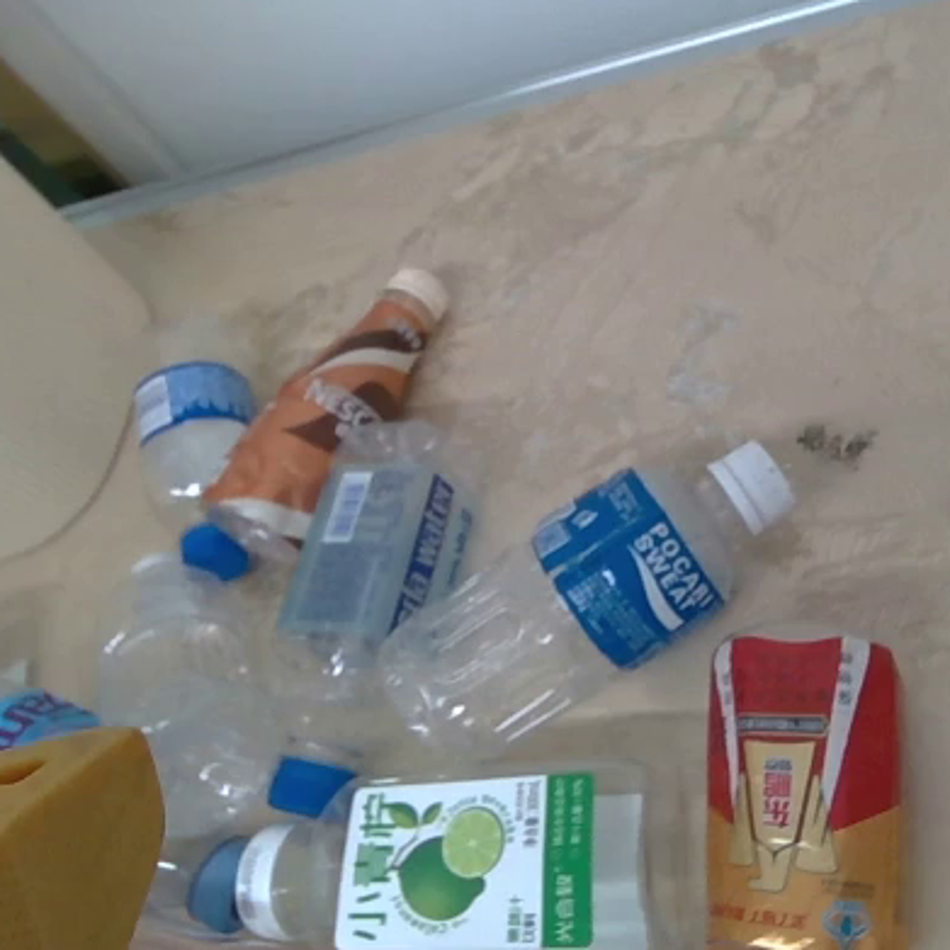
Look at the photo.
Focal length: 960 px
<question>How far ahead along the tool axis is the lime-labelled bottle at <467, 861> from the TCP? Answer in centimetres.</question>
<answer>~14.8 centimetres.</answer>
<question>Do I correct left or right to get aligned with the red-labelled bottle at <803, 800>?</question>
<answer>Right.</answer>
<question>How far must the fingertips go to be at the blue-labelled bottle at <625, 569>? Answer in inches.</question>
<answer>~9.2 inches.</answer>
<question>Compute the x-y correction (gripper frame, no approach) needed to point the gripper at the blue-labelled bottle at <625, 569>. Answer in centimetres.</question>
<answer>Right: 1.2 centimetres, then down: 11.8 centimetres.</answer>
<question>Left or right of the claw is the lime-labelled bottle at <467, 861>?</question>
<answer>Left.</answer>
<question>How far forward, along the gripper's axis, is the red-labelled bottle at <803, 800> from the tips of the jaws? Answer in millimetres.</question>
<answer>~125 millimetres.</answer>
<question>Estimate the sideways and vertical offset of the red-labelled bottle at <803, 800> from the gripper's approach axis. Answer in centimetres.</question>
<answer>Right: 6.0 centimetres, then down: 14.2 centimetres.</answer>
